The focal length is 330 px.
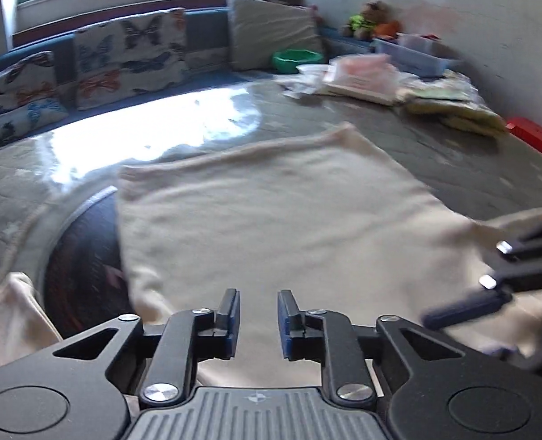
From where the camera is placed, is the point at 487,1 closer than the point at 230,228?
No

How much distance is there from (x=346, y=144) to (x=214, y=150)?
6.05 inches

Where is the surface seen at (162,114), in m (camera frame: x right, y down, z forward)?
(-0.159, -0.156, 0.454)

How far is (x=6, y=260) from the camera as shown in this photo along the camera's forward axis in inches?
8.84

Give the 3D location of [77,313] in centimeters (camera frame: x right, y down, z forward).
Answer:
(-13.6, 6.7, 19.9)

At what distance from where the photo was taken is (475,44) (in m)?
1.323

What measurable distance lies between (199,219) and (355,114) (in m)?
0.317

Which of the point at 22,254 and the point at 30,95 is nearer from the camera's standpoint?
the point at 22,254

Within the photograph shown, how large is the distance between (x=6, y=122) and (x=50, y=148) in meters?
1.203

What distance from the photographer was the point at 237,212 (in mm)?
285

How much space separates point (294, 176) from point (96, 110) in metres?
1.439

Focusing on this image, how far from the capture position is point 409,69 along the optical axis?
1468 millimetres

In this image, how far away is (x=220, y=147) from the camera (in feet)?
1.232

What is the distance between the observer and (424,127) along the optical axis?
45.9 cm

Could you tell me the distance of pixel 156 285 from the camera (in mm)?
216

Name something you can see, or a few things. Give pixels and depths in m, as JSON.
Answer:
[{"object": "cream garment", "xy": [278, 215], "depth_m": 0.283}, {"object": "red box", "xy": [533, 135], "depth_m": 1.018}, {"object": "round dark inset", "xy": [86, 260], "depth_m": 0.238}]

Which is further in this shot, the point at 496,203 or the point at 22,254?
the point at 496,203

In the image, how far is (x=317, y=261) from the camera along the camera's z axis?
244mm
